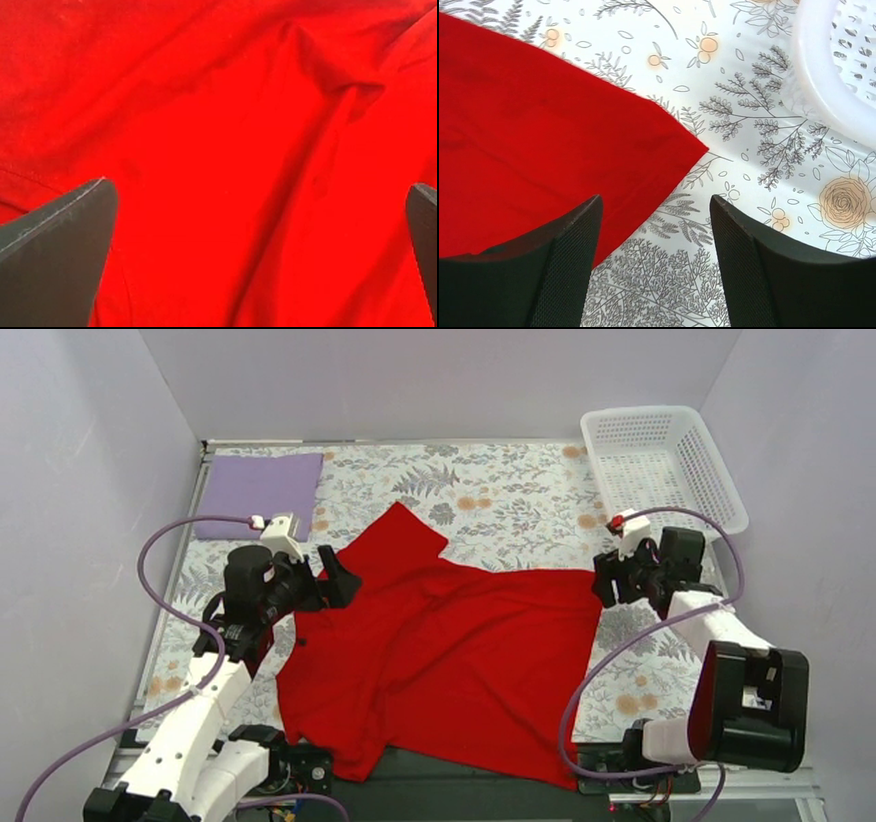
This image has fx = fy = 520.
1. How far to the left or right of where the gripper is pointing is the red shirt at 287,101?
right: 1.7 centimeters
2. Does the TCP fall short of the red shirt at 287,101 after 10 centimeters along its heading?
yes
